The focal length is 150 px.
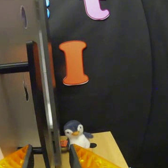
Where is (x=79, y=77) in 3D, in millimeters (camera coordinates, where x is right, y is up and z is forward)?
(-28, 45, 890)

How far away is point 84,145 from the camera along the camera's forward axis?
724 mm

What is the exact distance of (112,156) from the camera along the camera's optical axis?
66.9cm

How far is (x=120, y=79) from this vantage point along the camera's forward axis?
907 millimetres

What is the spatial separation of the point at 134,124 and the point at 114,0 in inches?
35.52

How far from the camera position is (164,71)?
865mm

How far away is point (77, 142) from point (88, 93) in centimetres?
33.4

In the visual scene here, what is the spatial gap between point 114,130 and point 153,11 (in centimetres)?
90.8

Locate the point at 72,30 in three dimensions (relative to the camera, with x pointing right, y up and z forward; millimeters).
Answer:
(-57, 346, 833)

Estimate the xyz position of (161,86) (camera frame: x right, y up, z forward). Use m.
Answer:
(0.498, -0.016, 0.896)

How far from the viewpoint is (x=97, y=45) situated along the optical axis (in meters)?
0.86

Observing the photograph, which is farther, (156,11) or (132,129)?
(132,129)

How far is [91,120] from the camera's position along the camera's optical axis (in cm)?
94.6

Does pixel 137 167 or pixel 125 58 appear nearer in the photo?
pixel 125 58

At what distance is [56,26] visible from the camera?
81.8 cm

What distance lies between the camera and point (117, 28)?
33.55 inches

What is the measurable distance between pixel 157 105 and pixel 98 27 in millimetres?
663

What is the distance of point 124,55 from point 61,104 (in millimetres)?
497

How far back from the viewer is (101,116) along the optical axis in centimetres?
94.4

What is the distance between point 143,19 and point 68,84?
0.68 meters
